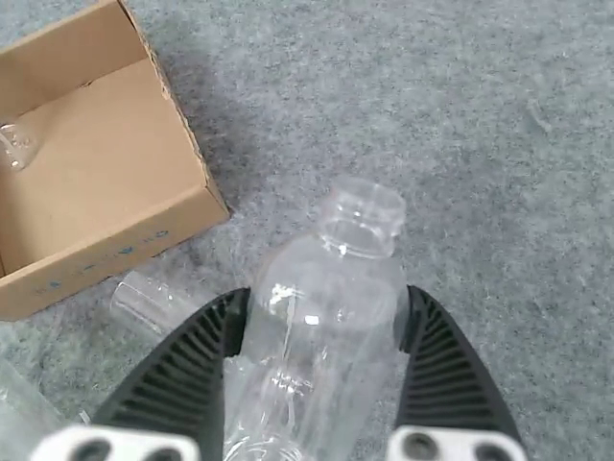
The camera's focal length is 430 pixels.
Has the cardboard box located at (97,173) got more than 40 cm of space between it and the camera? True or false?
false
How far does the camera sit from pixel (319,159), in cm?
It's 28.5 cm away.
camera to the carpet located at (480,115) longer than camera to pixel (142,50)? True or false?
false
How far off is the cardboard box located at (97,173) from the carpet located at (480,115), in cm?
Approximately 25.9 cm.
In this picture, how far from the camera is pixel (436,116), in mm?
280 mm, roughly.
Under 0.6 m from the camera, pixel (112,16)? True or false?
true
